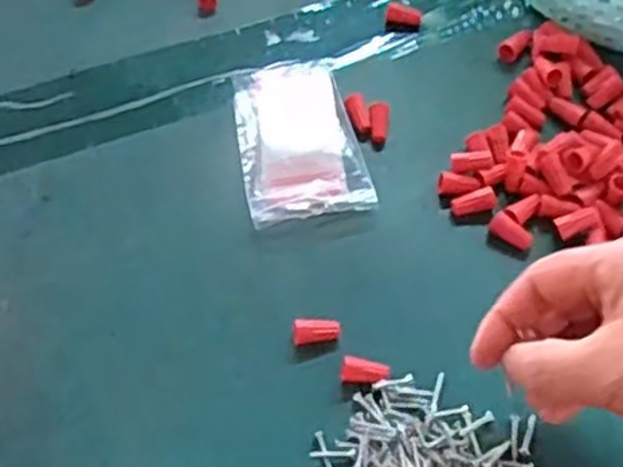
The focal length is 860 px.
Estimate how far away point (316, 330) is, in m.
0.416
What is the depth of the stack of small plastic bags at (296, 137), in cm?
48.3
